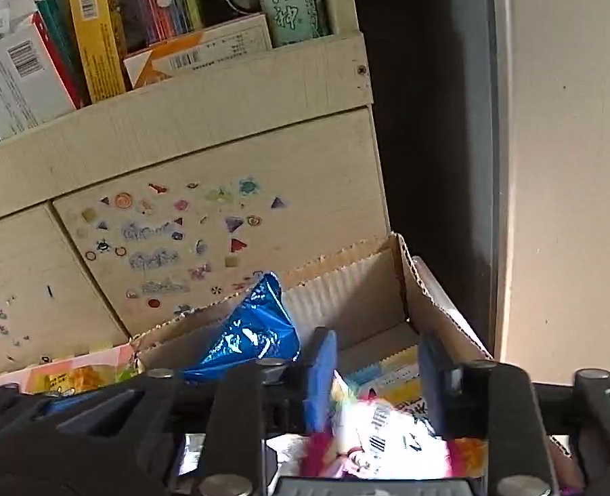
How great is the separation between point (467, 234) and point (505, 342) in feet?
0.386

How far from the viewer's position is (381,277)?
1.122 ft

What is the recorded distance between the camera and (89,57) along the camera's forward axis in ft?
1.108

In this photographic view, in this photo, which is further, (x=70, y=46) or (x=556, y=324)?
(x=556, y=324)

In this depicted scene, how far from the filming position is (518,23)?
24.1 centimetres

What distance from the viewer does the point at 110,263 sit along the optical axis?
411 mm

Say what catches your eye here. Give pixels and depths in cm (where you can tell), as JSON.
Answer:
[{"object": "blue packet", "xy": [248, 337], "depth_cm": 28.4}, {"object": "blurred pink packet", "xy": [377, 446]}, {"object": "box", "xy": [428, 314], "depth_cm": 32.2}]

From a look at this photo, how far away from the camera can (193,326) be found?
1.032 feet

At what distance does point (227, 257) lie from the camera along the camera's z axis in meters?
0.428

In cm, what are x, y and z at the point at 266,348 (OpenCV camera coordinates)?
(-2.2, 5.6, 28.0)

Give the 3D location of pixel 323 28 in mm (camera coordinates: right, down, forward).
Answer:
(11, -170, 366)

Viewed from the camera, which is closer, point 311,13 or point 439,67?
point 311,13

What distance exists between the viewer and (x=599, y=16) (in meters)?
0.238

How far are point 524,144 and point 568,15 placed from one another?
0.287 feet

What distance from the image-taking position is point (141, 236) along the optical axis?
1.315ft

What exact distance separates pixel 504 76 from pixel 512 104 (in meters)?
0.018

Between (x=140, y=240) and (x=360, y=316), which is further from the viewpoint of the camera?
(x=140, y=240)

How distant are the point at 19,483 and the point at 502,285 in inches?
14.74
